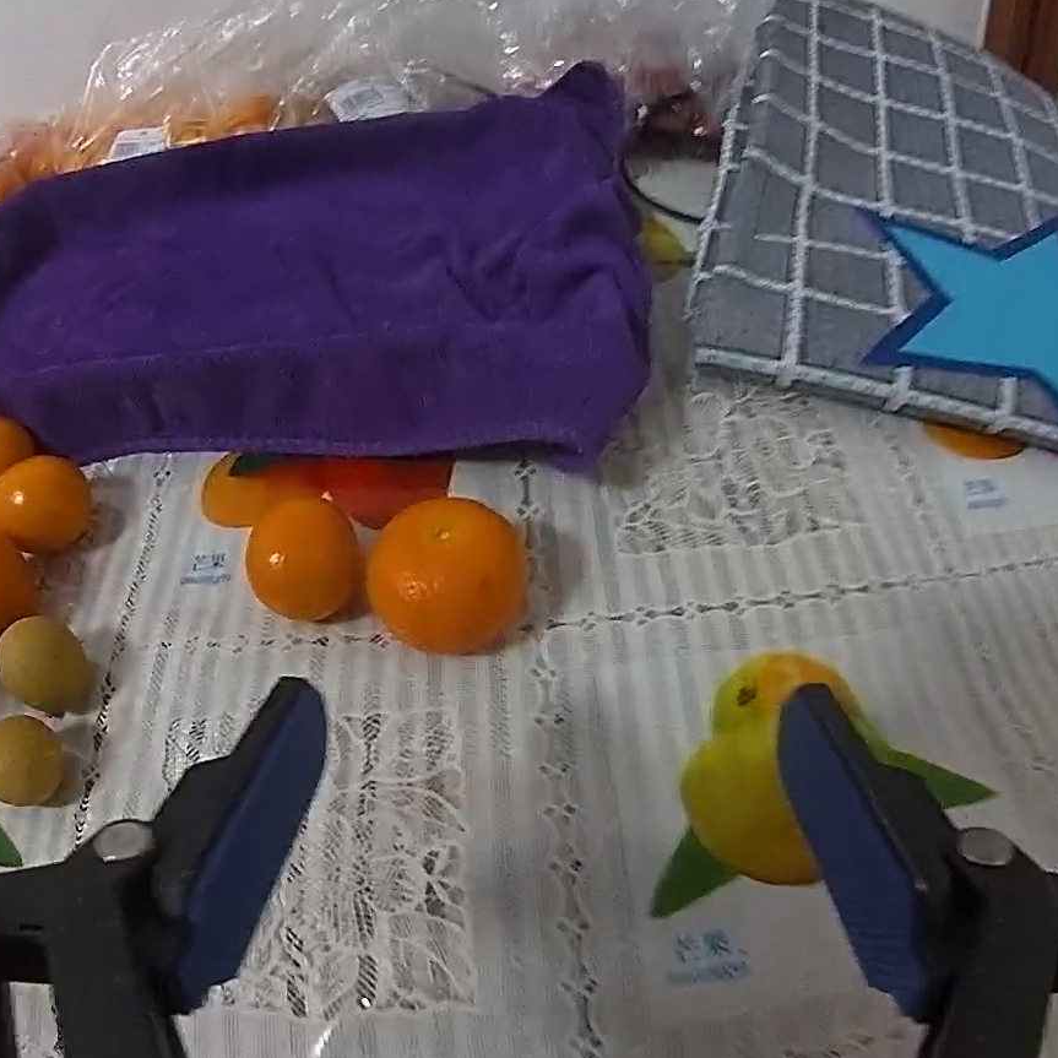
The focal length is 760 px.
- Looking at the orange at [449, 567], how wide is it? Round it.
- about 4 cm
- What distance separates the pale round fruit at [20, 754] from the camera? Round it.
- about 15 cm
